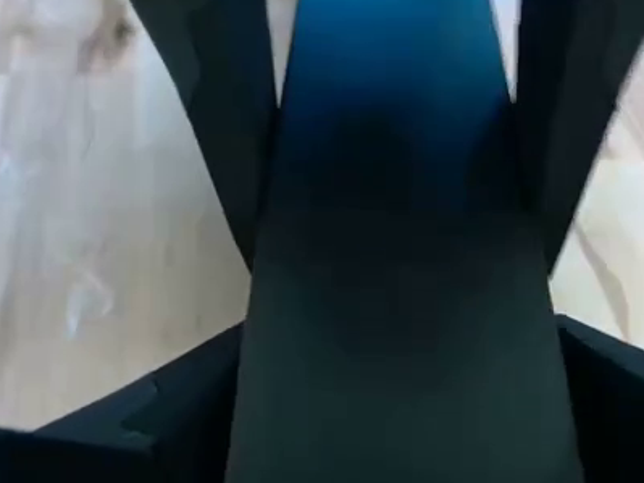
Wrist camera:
The camera sees the flat black bar at (401, 277) at a depth of 8.3 cm.
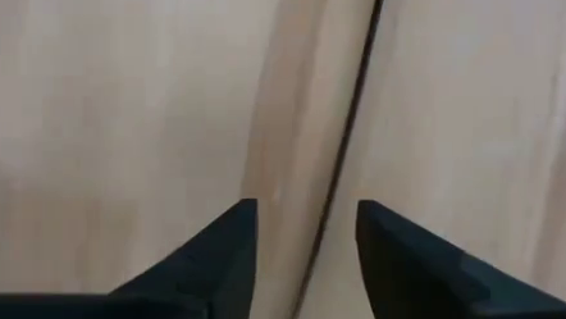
The camera sees the thin black ziptie at (364, 64) at a depth of 12.8 cm.
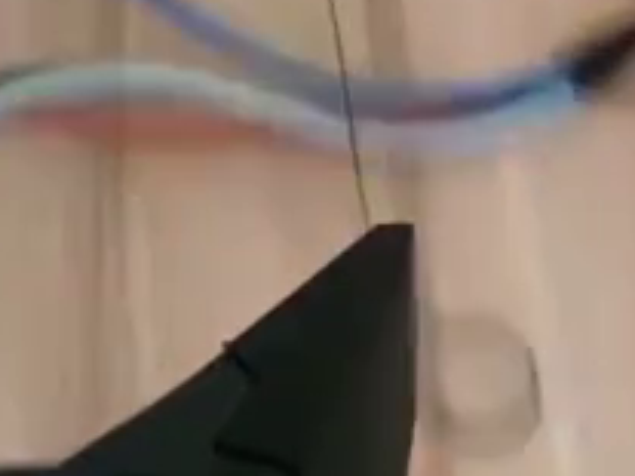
The camera sees the surface at (26, 449) at a depth of 36.1 cm.
